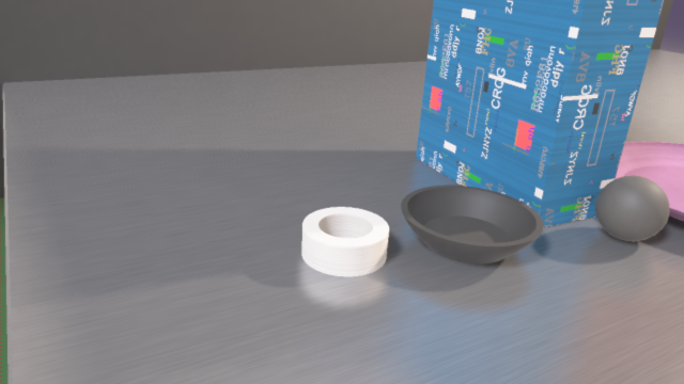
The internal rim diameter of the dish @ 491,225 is 7.8 centimeters.
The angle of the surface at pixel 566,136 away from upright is 0°.
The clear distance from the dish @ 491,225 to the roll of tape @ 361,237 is 1.2 centimeters.
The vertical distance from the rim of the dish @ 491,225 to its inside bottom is 1.6 centimeters.
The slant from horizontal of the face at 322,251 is 90°.
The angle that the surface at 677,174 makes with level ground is 0°.
